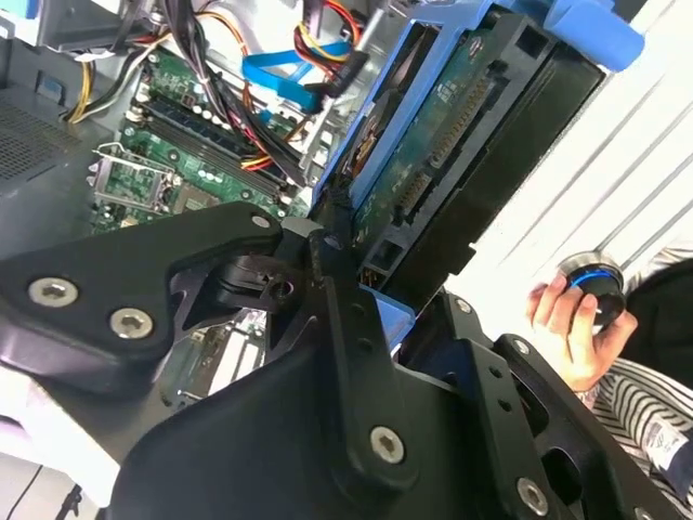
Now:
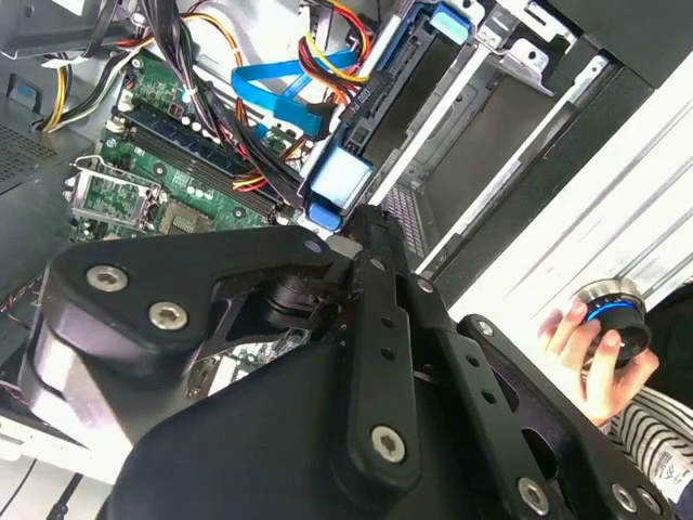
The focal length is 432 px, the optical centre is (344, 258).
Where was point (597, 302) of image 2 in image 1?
[578, 272]
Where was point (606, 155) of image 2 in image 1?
[581, 134]
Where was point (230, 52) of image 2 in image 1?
[236, 46]
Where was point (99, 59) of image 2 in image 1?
[119, 55]
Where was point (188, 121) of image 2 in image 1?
[200, 110]
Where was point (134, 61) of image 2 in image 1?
[151, 56]
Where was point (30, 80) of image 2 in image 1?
[56, 76]
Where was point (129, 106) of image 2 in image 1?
[146, 97]
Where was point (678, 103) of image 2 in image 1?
[644, 85]
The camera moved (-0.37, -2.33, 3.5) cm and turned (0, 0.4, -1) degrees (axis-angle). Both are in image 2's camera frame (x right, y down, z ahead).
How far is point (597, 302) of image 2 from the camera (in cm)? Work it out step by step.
Match in image 1: (578, 272)
Lens distortion: small
With the camera's turn undone = (578, 272) rotated by (0, -0.4, 1) degrees = (574, 276)
Shift in y = 276 - 302 = -26 px
Pixels from centre = 276 - 258 = 18 px
Depth = (focal length * move down - pixels from centre * move ahead) / shift = (432 * (-2.33) - 18 * 3.5) / (-26) = (-1006.56 - 63) / (-26) = -1069.56 / (-26) = 41.1 cm
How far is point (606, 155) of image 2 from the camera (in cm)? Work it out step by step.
Match in image 1: (581, 134)
Lens distortion: small
With the camera's turn undone = (581, 134) rotated by (0, -0.4, 1) degrees = (579, 139)
Shift in x = 579 - 606 = -27 px
Pixels from centre = 579 - 344 = 235 px
Depth = (focal length * move right - pixels from centre * move ahead) / shift = (432 * (-0.37) - 235 * 3.5) / (-27) = (-159.84 - 822.5) / (-27) = -982.34 / (-27) = 36.4 cm
